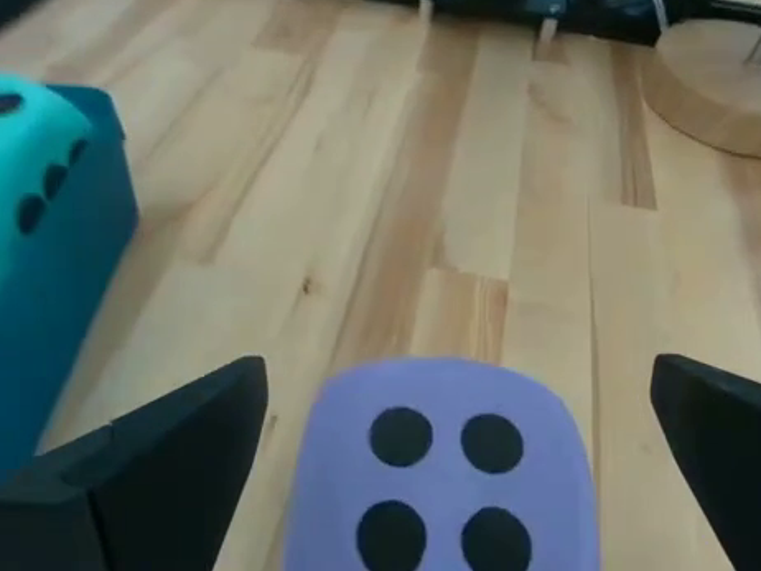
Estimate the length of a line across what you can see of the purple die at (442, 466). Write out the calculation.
True span: about 7.7 cm
Edge pixels: (298, 466), (587, 466)
Span in pixels = 587 - 298 = 289 px
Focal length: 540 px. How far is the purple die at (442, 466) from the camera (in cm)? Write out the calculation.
Depth = focal length * true span / span in pixels = 540 * 7.7 / 289 = 14.4 cm
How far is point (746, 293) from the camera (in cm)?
29.2
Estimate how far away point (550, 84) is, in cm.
40.9
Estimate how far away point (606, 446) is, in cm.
23.2
